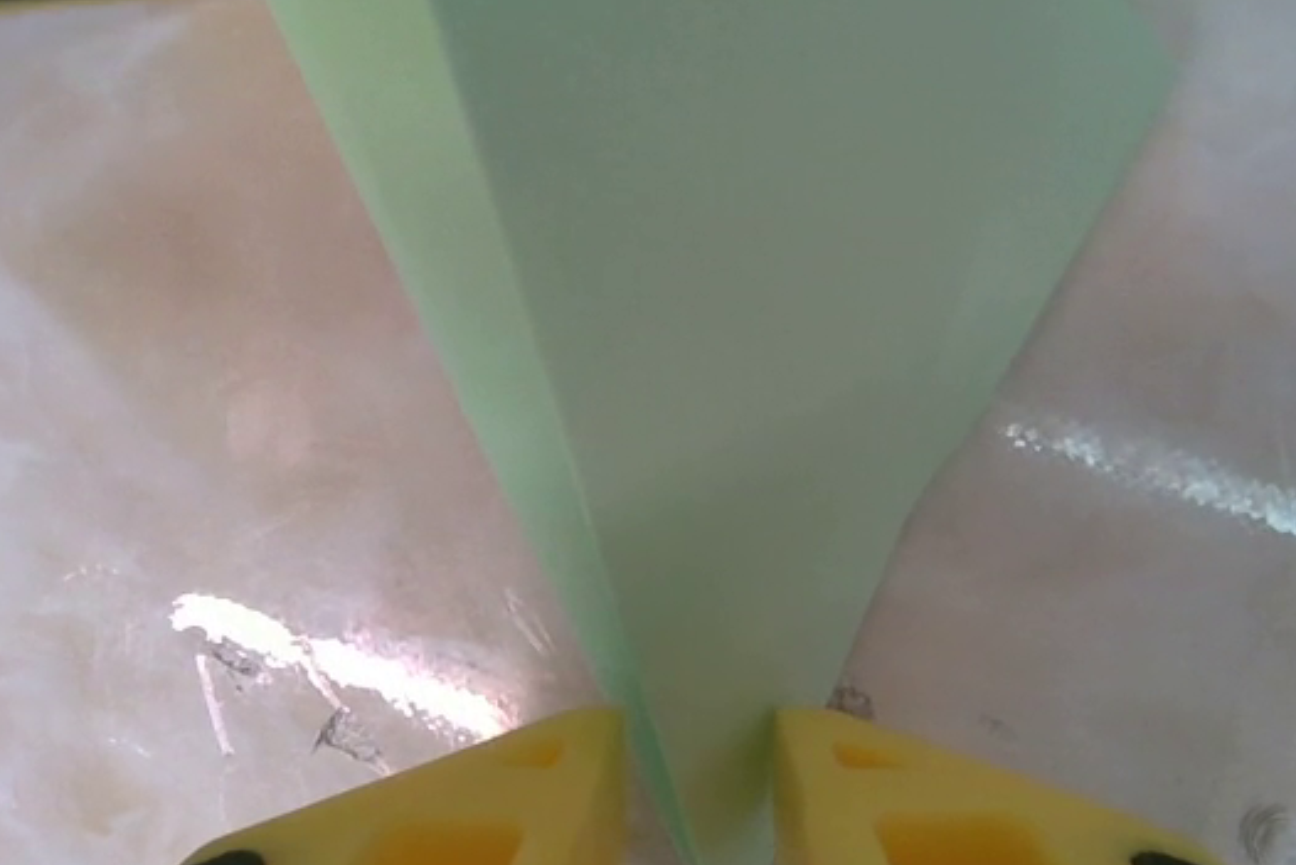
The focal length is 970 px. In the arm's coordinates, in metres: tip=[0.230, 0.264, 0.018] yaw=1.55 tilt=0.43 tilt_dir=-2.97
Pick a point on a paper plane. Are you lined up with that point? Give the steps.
Paper plane: pixel (769, 277)
Where the gripper would land: (708, 719)
Gap right in the image ≈ 0.007 m
Gap up in the image ≈ 0.046 m
Image right, in the arm's axes = (cos(yaw), sin(yaw)) = (cos(1.55), sin(1.55)) = (0.021, 1.000)
Image up, in the arm's axes = (-sin(yaw), cos(yaw)) = (-1.000, 0.021)
Move = gap right × image right + gap up × image up = 0.007 × (0.021, 1.000) + 0.046 × (-1.000, 0.021) = (-0.046, 0.008) m
New position = tip + move = (0.230, 0.264) + (-0.046, 0.008) = (0.184, 0.272) m
Length of the move = √((-0.046)² + 0.008²) = 0.047 m
Lined up (within 0.02 m)? 0.047 ≥ 0.02, so no
